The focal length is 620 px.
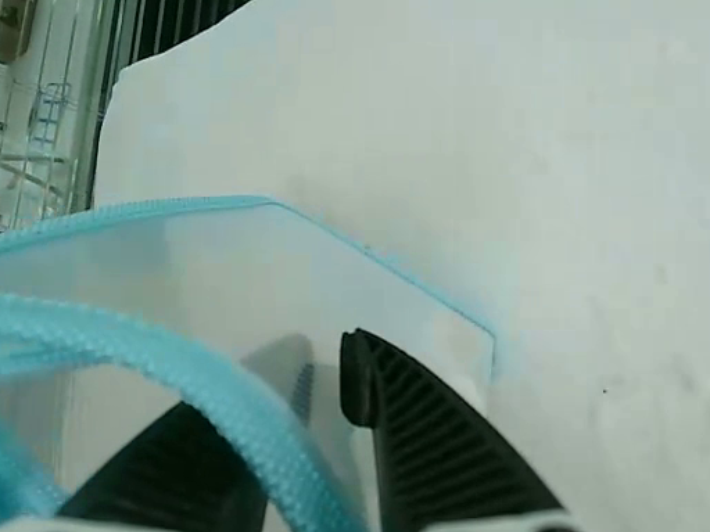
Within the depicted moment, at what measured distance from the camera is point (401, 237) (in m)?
0.316

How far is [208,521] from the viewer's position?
0.273 ft

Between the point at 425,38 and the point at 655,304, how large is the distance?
0.590ft

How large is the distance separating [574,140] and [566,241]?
0.044m

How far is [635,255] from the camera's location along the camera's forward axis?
241 millimetres

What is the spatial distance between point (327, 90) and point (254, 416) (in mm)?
298

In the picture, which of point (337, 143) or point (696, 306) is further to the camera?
point (337, 143)

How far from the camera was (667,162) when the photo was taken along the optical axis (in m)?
0.239

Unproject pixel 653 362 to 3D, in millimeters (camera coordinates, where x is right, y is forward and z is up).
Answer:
(110, 230, -35)

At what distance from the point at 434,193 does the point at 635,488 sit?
15.4 centimetres

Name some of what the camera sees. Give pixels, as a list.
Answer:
- light blue zipper band (147, 347)

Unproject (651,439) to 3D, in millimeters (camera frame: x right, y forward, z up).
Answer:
(107, 226, -63)

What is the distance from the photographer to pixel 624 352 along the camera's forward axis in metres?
0.237

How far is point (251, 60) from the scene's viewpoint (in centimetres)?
42.5

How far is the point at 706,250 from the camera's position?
225mm

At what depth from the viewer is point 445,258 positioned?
0.297 metres

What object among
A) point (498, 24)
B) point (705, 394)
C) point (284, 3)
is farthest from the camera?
point (284, 3)

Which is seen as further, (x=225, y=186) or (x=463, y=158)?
(x=225, y=186)
